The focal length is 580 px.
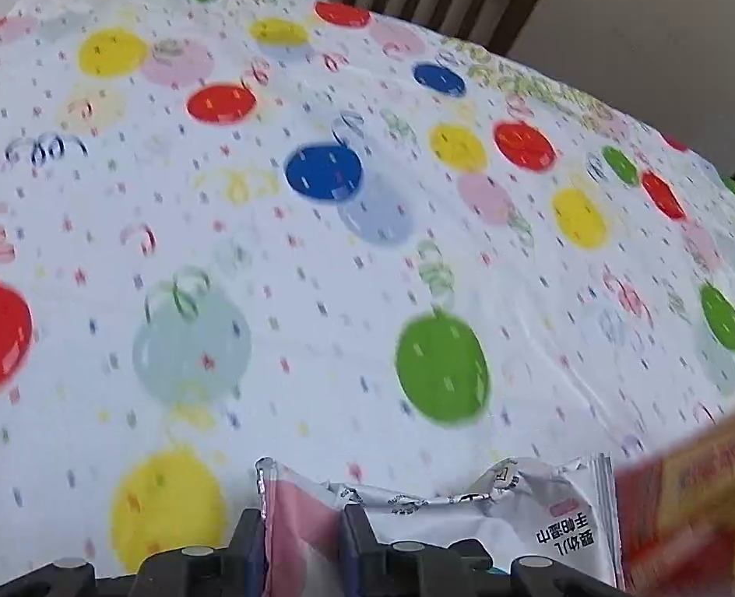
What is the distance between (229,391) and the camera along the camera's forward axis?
201 mm

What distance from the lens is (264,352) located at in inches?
8.49

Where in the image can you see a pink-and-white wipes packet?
(432, 527)

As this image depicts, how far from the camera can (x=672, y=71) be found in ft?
3.49

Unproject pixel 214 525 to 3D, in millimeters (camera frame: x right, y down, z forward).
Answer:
(-48, 72, 171)

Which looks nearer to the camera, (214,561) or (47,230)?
(214,561)

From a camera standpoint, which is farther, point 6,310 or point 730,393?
point 730,393

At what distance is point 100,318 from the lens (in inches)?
7.95

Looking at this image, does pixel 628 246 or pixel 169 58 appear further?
pixel 628 246

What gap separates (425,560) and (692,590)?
0.418 ft

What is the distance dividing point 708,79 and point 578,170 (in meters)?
1.02

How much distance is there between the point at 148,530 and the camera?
0.16 m

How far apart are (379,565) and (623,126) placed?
0.45 metres

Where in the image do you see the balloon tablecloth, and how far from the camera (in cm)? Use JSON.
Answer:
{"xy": [191, 215], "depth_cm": 24.4}

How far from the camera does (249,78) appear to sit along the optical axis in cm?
31.7

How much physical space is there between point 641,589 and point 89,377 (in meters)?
0.21

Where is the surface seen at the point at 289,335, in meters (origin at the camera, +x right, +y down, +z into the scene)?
(-0.030, 0.014, 0.224)

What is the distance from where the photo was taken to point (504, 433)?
0.23 meters

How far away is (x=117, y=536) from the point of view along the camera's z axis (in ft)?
0.52
